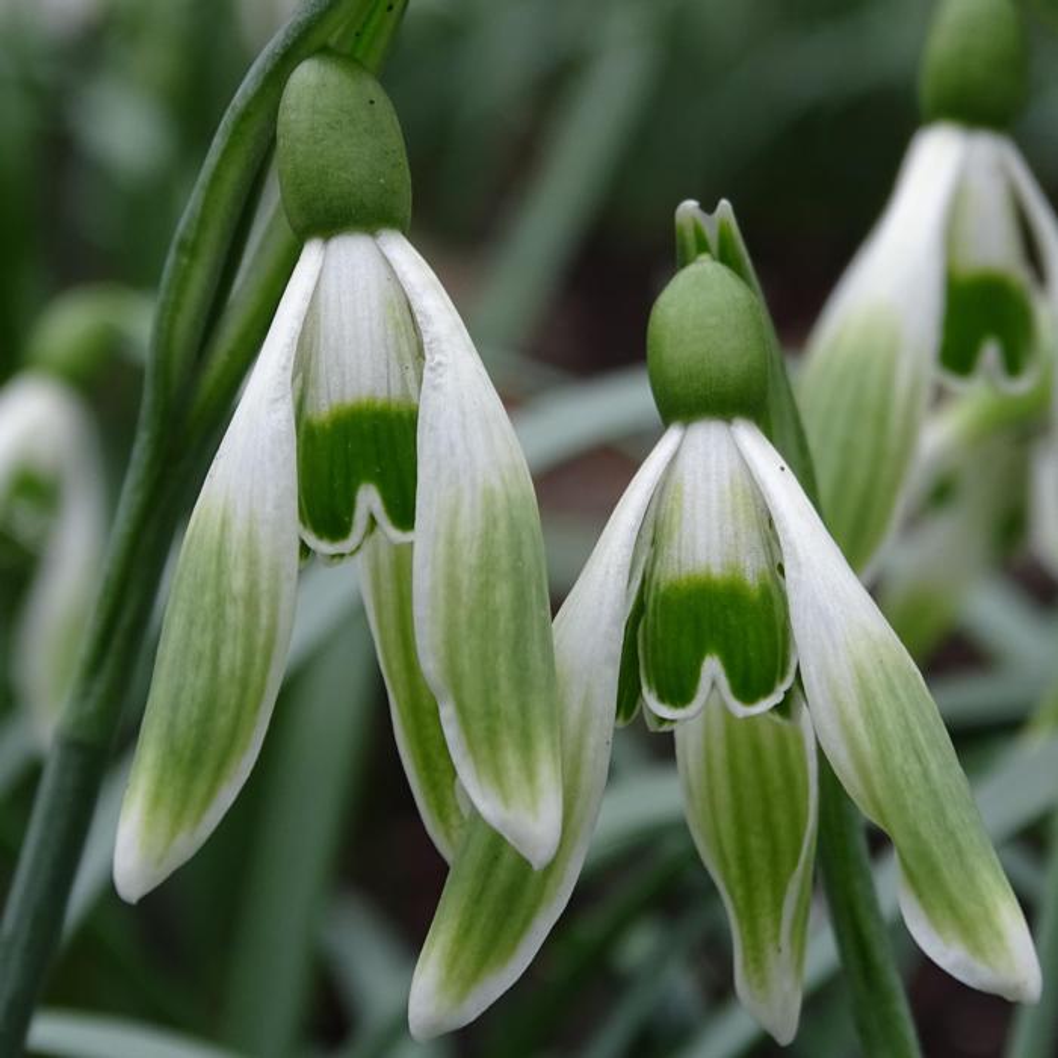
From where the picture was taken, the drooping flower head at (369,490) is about 124 mm away.
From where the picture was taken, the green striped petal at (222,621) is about 119 mm away.
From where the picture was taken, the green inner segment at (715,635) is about 123 mm away.
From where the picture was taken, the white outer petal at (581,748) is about 122 mm away.
